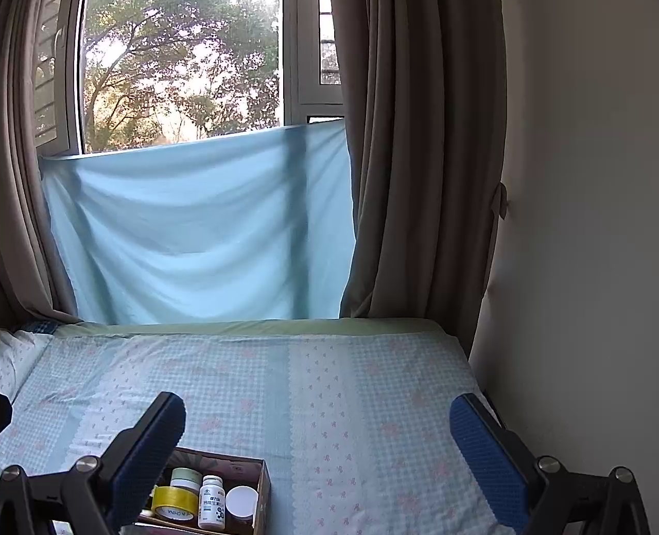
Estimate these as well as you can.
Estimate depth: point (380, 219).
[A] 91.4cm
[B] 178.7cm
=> A
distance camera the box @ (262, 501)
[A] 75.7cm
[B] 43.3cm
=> B
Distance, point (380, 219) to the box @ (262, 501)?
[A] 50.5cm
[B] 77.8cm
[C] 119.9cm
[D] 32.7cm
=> B
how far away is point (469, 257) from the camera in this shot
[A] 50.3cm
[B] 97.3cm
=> B
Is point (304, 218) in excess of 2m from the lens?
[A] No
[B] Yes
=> A
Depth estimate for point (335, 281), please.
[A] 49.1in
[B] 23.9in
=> A
